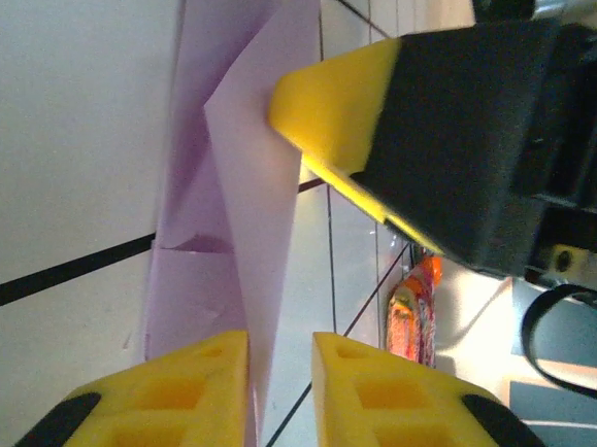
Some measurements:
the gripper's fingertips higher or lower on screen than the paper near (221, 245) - lower
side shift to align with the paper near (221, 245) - 1.9 cm left
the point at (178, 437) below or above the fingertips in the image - below
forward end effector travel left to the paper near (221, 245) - 4.5 cm
